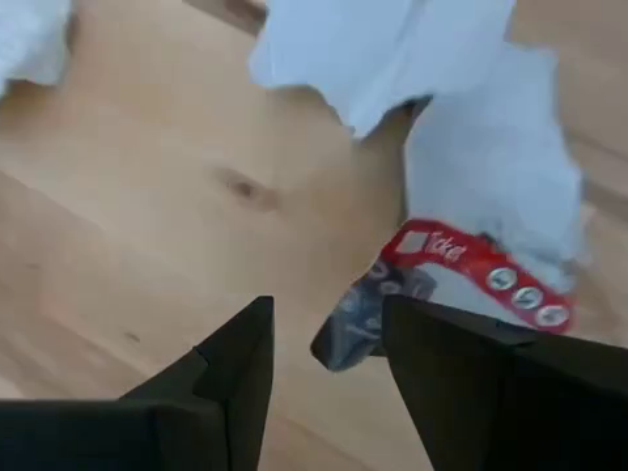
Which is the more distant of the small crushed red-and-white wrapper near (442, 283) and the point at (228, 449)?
That would be the small crushed red-and-white wrapper near (442, 283).

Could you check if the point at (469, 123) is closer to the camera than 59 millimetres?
no

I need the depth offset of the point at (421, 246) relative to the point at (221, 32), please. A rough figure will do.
That's about -39 millimetres.

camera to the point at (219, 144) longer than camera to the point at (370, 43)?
yes

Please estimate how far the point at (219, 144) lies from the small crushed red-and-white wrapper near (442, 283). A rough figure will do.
approx 93 millimetres

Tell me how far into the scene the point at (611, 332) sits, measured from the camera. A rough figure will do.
152 millimetres or so.

